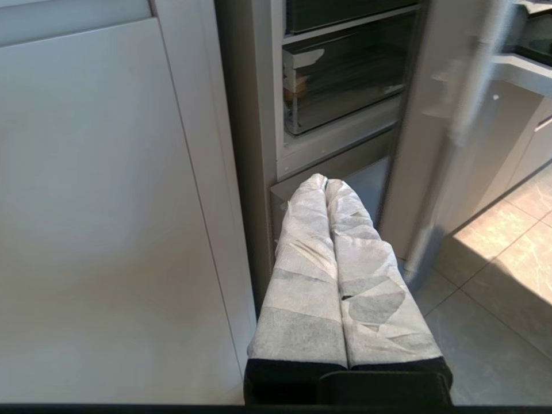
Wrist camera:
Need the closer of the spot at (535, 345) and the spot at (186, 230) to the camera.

Of the spot at (535, 345) and the spot at (186, 230), the shallower in depth is the spot at (186, 230).

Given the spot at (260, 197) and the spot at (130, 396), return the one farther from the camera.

Of the spot at (260, 197) and the spot at (130, 396), the one farther from the camera is the spot at (130, 396).

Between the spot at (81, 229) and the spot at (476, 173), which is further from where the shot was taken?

Of the spot at (476, 173) and the spot at (81, 229), the more distant from the viewpoint is the spot at (476, 173).

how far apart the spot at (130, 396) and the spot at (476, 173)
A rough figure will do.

Straight-line distance, the spot at (130, 396) to the spot at (476, 173): 1.20 metres.

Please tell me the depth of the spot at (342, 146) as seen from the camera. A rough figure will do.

The camera is separated from the spot at (342, 146) by 0.70 metres.

